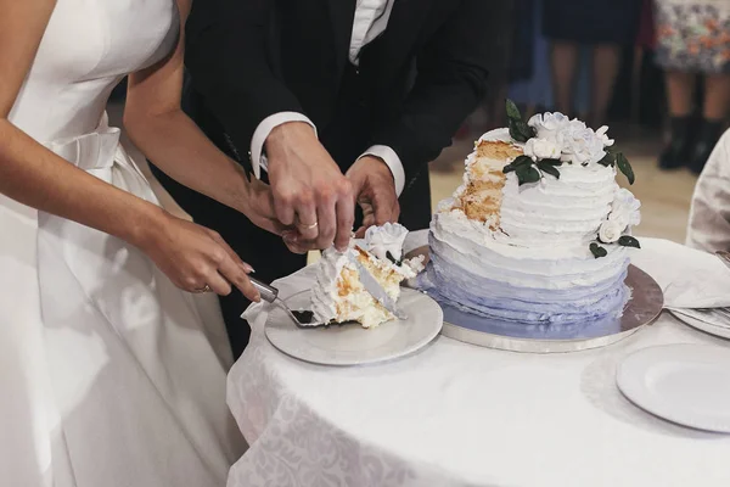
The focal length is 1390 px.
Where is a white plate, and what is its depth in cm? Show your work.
Position in the image: (355, 334)
Edges: (269, 340), (442, 325)
Size in pixels = √((442 − 269)² + (340 − 325)²) = 174 px
Physical size ≈ 20.2 cm
Distance = focal length × physical size ÷ size in pixels = 1390 × 20.2 ÷ 174 = 161.4 cm
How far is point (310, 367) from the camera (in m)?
1.57
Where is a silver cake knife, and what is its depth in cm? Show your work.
Position in the image: (376, 289)
Edges: (349, 253), (402, 319)
Size in pixels = √((402 − 349)² + (319 − 253)²) = 85 px
Physical size ≈ 9.9 cm
Distance = focal length × physical size ÷ size in pixels = 1390 × 9.9 ÷ 85 = 161.9 cm
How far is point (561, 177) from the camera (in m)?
1.61
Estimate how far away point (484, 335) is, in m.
1.61
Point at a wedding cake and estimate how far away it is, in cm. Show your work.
Position in the image: (537, 227)
Edges: (473, 314), (605, 127)
Size in pixels = √((605 − 473)² + (314 − 127)²) = 229 px
Physical size ≈ 27.1 cm
Distance = focal length × physical size ÷ size in pixels = 1390 × 27.1 ÷ 229 = 164.5 cm
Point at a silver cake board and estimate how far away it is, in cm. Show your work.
Position in the image: (559, 335)
Edges: (444, 335), (661, 311)
Size in pixels = √((661 − 444)² + (335 − 311)²) = 218 px
Physical size ≈ 25.6 cm
Distance = focal length × physical size ÷ size in pixels = 1390 × 25.6 ÷ 218 = 163.2 cm
